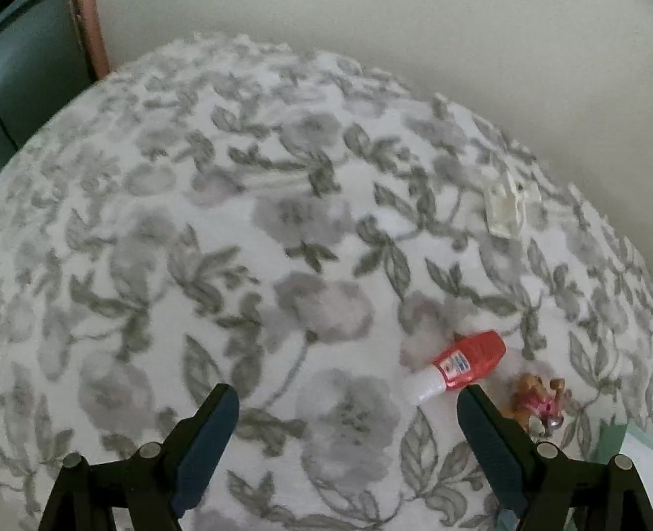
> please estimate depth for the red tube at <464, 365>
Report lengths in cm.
about 16.3 cm
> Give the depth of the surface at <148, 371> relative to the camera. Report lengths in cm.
about 16.9 cm
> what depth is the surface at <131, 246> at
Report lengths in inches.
about 8.4 in
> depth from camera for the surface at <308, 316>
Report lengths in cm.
about 19.4 cm
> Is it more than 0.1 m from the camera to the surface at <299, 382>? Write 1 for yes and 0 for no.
1
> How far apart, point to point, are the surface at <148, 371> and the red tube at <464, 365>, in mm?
about 205 mm
